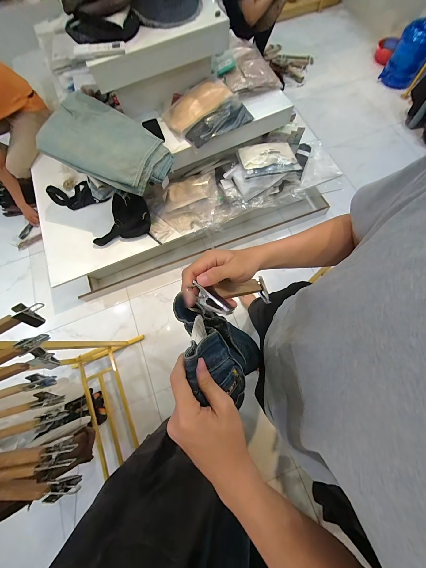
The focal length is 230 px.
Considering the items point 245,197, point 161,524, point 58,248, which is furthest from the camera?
point 58,248

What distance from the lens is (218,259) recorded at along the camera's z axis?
296mm

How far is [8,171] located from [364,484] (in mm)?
2081

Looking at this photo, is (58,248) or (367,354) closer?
(367,354)

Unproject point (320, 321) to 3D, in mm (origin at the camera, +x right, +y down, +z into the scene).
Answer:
(144, 48, 296)

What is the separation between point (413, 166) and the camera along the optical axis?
0.253 m

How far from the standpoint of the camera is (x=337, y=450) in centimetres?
20.7

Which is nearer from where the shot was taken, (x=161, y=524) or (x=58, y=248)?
(x=161, y=524)

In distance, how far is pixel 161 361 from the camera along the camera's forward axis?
1.359 m

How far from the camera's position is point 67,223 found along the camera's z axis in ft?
4.354

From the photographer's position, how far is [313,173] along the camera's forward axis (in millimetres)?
1247

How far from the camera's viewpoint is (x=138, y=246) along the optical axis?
1281 mm

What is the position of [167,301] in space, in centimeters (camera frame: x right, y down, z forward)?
(-29.6, 10.8, 148.8)

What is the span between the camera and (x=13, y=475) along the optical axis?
0.376 metres

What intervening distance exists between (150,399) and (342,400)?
1321 mm

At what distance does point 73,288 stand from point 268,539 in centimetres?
162.4

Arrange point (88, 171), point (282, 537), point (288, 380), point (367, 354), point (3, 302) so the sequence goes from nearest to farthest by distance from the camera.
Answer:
point (367, 354) < point (282, 537) < point (288, 380) < point (88, 171) < point (3, 302)

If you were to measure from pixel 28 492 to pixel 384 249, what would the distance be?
58.6 centimetres

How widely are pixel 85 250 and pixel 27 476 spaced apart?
1142 millimetres

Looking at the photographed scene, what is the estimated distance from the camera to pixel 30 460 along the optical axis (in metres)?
0.389

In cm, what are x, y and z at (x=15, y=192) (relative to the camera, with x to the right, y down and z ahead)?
(-131.8, -61.5, 153.0)

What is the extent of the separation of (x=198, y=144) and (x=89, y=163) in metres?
0.498

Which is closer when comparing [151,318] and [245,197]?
[245,197]
